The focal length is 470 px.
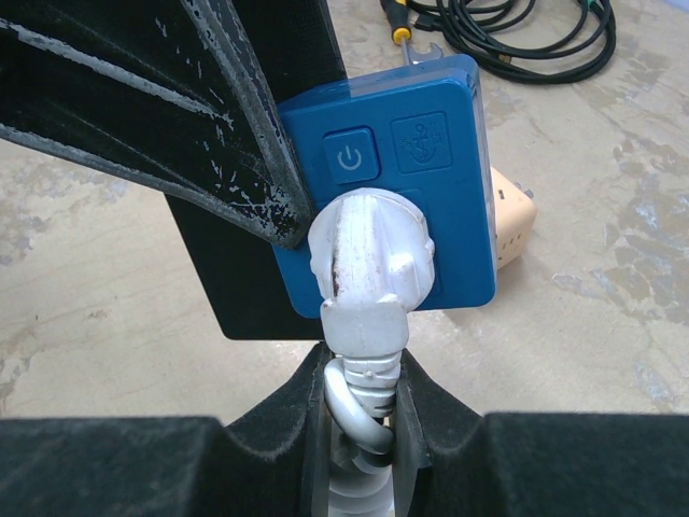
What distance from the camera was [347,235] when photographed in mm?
105

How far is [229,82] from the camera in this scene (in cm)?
9.8

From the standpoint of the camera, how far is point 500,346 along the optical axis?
0.970 ft

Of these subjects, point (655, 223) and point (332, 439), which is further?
point (655, 223)

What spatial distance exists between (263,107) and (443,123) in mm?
40

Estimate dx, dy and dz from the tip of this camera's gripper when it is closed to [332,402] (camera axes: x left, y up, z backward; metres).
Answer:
(0.009, -0.004, 0.042)

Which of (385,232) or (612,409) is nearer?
(385,232)

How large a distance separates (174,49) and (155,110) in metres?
0.01

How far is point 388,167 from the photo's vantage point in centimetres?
11.1

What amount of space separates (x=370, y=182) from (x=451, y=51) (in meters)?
0.41

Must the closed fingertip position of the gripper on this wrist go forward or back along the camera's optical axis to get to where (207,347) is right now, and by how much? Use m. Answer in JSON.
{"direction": "forward", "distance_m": 0.176}

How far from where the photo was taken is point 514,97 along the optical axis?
1.370 ft

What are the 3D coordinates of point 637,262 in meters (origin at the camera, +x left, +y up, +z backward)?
(-0.205, -0.003, -0.314)

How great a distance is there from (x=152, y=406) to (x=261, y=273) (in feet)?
0.66

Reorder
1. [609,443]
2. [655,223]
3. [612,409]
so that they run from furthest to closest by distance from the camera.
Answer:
[655,223] > [612,409] > [609,443]

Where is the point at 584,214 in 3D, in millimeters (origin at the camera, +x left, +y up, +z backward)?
(-180, 33, -341)

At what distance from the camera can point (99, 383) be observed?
320 mm

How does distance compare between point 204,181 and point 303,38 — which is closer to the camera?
point 204,181

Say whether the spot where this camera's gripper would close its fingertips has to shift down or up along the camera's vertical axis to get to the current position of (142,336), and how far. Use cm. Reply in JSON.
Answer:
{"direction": "down", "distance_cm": 2.7}

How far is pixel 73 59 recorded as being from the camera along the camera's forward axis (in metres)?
0.10

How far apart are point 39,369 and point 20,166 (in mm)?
223

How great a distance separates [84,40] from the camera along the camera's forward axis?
9.8 cm

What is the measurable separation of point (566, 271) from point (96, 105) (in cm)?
30.1

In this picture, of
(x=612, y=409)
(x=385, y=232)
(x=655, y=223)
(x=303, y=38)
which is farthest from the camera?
(x=655, y=223)

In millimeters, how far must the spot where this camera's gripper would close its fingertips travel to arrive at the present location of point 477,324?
179

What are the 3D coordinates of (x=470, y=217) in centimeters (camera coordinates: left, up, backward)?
(-3.1, 1.0, -11.2)

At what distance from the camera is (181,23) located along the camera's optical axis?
9.4 centimetres
